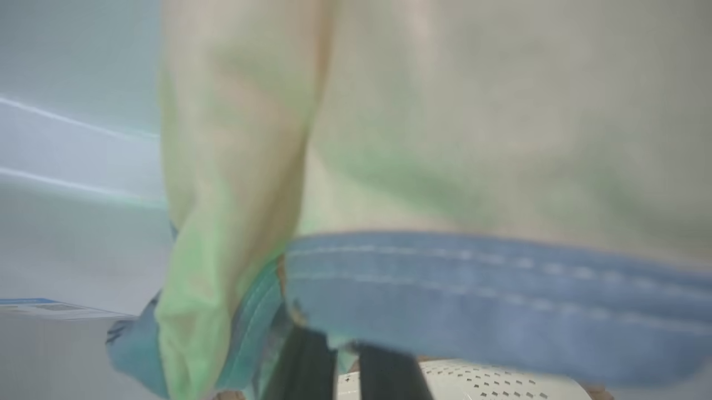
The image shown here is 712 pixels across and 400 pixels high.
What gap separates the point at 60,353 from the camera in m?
0.25
